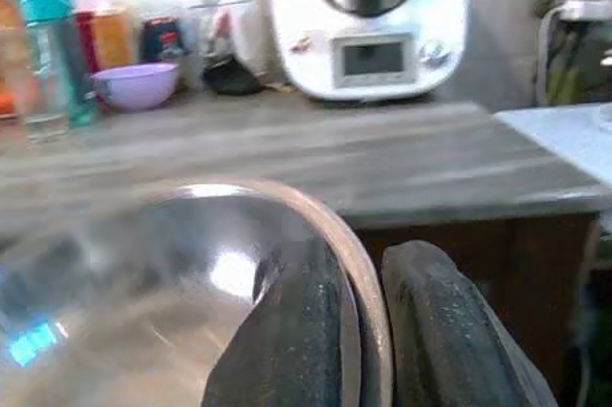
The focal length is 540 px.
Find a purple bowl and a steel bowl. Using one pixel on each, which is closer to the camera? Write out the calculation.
Purple bowl: pixel (138, 88), depth ≈ 86.7 cm
Steel bowl: pixel (41, 387), depth ≈ 17.4 cm
Comparison: 17.4 < 86.7
Closer to the camera: steel bowl
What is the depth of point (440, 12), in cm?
79.7
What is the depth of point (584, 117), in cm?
67.4
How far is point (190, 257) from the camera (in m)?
0.174
